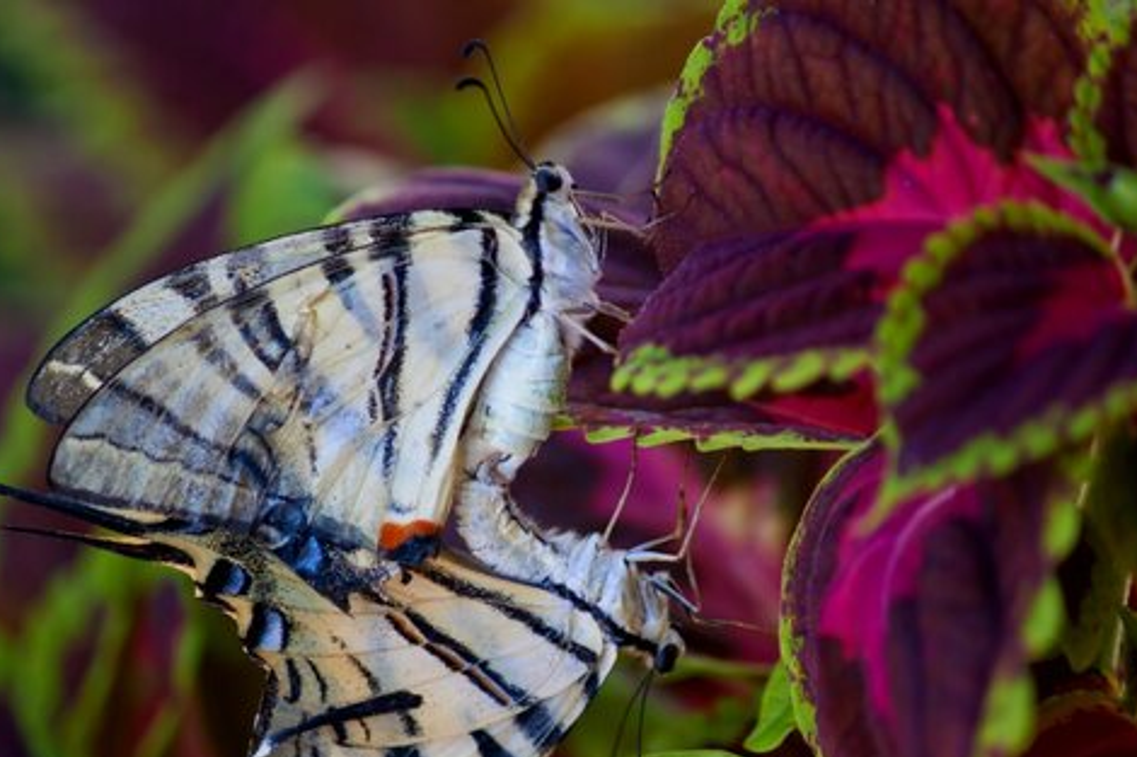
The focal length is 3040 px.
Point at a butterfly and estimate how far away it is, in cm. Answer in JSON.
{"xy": [395, 692], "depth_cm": 27.3}
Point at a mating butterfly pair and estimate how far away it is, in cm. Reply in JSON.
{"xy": [351, 513], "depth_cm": 27.6}
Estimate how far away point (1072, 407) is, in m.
0.209
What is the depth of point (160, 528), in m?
0.272
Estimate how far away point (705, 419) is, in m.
0.257
